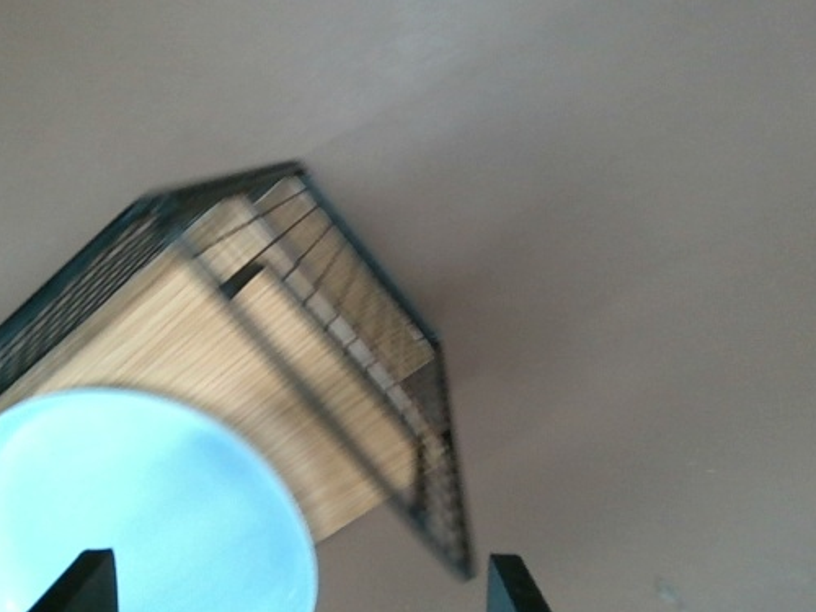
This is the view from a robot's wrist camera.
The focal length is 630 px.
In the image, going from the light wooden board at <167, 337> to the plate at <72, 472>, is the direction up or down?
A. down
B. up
A
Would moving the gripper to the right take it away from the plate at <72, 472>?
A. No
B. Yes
B
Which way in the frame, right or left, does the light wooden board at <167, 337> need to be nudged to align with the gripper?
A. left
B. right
B
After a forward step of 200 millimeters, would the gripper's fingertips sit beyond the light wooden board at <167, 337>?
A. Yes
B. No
A
